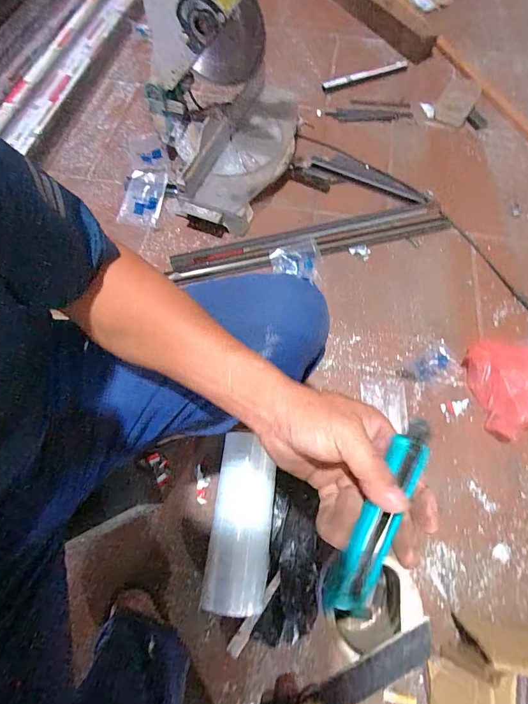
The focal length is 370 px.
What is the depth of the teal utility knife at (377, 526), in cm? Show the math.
Edges: (417, 418), (337, 613)
Actual size parallel to the image plane ≈ 15.6 cm
Size in the image = √((417 - 337)² + (613 - 418)²) = 211 px
Distance from the camera = focal length × actual size / size in the image = 370 × 15.6 / 211 = 27.4 cm
